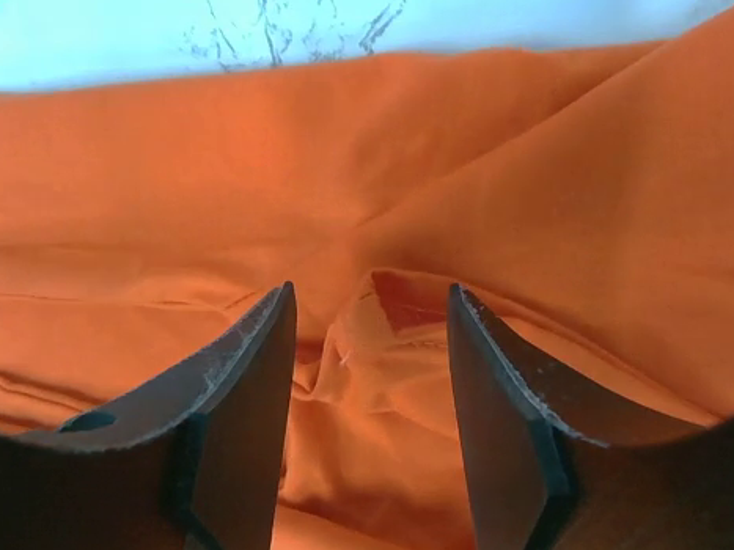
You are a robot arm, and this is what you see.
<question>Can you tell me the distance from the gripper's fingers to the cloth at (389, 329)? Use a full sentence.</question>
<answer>The Euclidean distance from the gripper fingertips to the cloth at (389, 329) is 1.5 cm.</answer>
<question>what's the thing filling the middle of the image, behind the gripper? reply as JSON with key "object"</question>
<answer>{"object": "orange cloth"}</answer>
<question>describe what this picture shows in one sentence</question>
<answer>A wrist-camera view of a wrinkled orange cloth spread over a pale surface with dark marks, with two dark gripper fingers reaching in from the bottom.</answer>
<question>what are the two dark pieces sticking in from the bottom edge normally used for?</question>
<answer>They are gripper fingers, used to grasp and hold objects.</answer>
